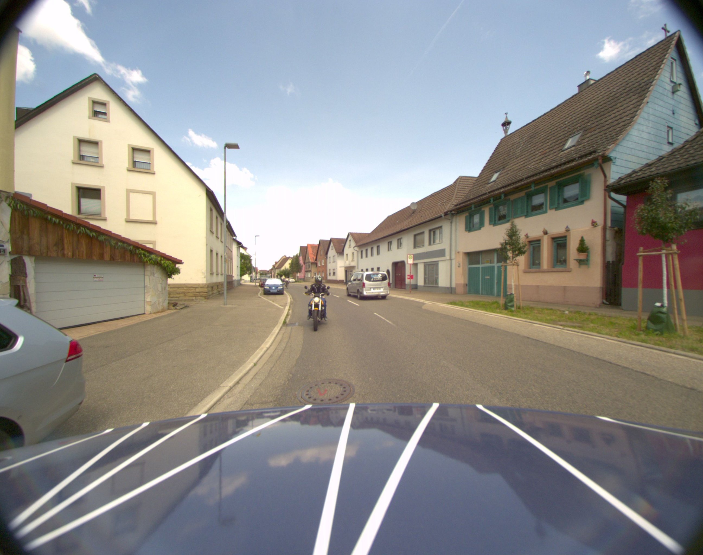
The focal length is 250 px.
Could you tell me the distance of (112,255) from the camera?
26.2 feet

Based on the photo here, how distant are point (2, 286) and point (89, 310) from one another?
2457 millimetres

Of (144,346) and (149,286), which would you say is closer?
(144,346)

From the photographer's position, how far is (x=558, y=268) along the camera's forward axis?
11.4 m

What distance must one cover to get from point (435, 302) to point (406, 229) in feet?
36.2

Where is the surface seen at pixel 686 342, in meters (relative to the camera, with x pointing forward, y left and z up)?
(5.10, -6.90, -1.29)

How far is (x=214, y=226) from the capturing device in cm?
1852

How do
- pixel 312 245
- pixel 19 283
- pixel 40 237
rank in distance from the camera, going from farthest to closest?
pixel 312 245
pixel 40 237
pixel 19 283

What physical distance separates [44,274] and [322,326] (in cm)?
750

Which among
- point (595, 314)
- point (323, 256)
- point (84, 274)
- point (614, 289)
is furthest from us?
point (323, 256)

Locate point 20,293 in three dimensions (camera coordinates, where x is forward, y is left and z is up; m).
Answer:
(5.74, 7.73, -0.31)

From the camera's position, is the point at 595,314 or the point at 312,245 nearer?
the point at 595,314

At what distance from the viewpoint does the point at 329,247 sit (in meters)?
54.5

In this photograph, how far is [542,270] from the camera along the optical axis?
11795 mm

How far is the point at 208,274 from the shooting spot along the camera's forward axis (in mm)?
16334

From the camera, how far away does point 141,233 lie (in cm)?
1416

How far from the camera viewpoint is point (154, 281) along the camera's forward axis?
9.75m

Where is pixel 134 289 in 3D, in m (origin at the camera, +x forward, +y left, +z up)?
(9.11, 8.04, -0.33)

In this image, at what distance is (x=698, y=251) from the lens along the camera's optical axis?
290 inches

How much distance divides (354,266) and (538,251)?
95.2 feet

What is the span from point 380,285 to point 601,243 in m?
9.57

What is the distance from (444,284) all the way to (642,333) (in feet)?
42.7

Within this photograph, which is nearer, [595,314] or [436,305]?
[595,314]
